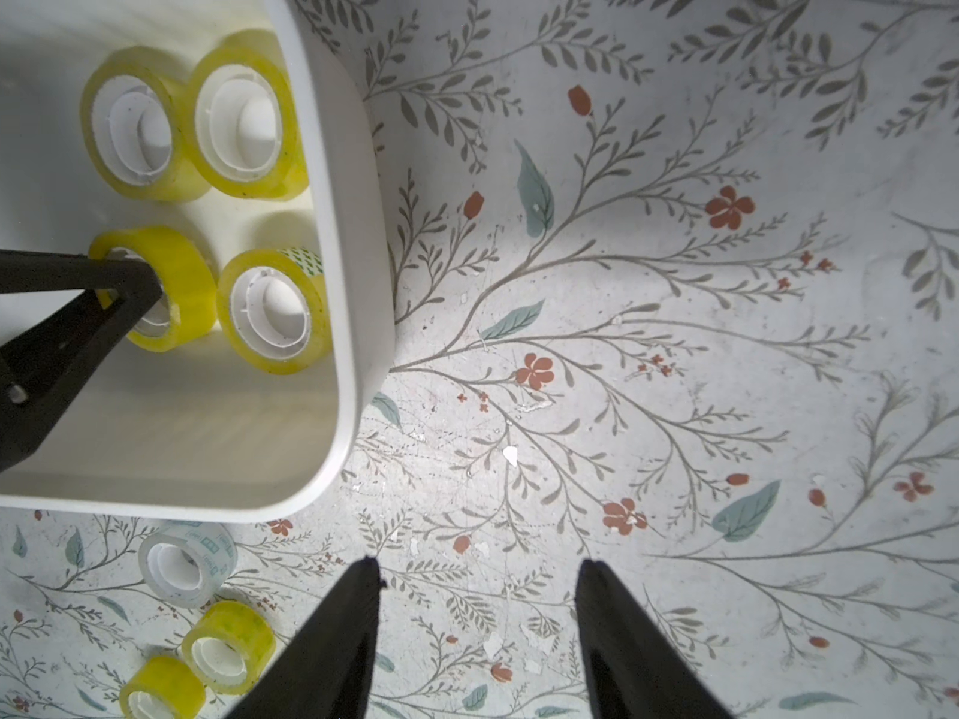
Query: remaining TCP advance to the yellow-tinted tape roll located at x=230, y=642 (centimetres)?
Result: approx. 7.5 cm
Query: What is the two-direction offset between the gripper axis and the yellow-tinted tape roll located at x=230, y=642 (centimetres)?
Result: left: 14.7 cm, down: 15.6 cm
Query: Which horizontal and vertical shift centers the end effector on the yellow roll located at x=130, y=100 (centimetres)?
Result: left: 14.0 cm, up: 10.0 cm
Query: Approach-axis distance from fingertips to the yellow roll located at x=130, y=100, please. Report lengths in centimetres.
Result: approx. 11.8 cm
